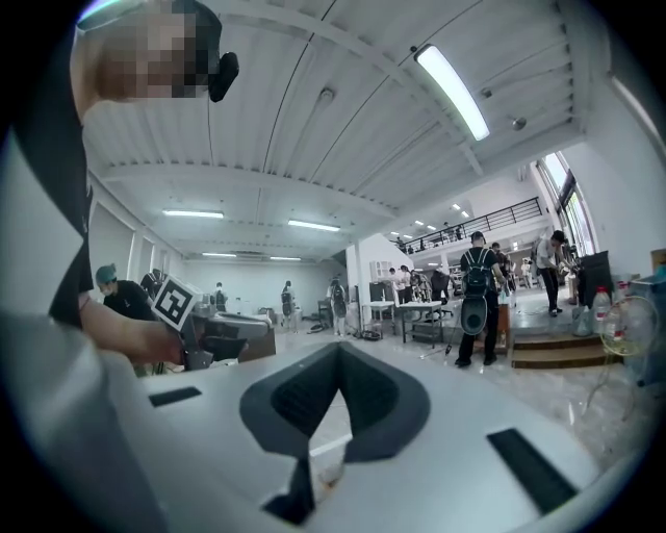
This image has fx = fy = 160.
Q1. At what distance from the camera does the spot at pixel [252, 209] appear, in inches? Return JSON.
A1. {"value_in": 115.6}

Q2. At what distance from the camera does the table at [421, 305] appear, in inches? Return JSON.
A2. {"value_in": 102.2}

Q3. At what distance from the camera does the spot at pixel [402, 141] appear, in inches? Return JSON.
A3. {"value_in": 64.0}

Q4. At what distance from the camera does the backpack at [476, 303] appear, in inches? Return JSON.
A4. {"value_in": 59.0}

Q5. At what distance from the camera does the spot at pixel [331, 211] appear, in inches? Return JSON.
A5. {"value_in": 134.1}

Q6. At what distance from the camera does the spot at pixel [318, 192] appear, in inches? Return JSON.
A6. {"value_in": 97.3}

